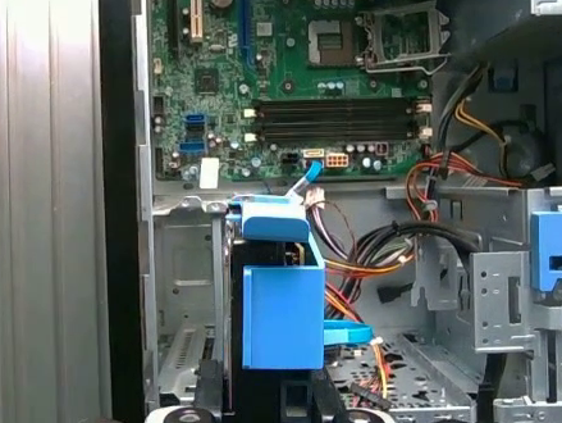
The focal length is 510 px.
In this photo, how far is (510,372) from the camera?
0.34m

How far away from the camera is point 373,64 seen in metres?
0.44

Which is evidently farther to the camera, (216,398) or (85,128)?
(85,128)

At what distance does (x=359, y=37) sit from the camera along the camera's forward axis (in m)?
0.44

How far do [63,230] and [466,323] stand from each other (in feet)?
1.16

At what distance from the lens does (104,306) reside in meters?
0.46

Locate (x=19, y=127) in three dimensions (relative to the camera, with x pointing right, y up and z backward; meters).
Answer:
(-0.240, 0.077, -0.441)

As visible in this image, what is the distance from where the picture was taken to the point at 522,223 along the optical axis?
32.0 centimetres

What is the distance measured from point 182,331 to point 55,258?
137 millimetres

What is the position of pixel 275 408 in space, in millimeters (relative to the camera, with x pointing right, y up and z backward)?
(-2, -50, -131)

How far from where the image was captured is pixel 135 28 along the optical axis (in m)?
0.28

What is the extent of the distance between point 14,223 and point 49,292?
0.235 feet

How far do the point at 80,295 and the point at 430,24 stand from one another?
1.277 feet

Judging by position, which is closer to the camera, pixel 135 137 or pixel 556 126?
pixel 135 137

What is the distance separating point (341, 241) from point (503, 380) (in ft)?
0.50

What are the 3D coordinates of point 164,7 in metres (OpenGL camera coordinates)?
(-0.101, 0.178, -0.425)

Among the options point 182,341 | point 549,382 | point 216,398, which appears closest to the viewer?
point 216,398

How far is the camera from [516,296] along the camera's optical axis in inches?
12.51

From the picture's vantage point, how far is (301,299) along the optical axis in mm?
126

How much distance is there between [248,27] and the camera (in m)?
0.43

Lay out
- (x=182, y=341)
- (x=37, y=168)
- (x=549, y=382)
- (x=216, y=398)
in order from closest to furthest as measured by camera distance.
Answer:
(x=216, y=398)
(x=549, y=382)
(x=182, y=341)
(x=37, y=168)

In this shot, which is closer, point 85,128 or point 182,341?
point 182,341

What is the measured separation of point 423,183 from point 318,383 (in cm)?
34.2
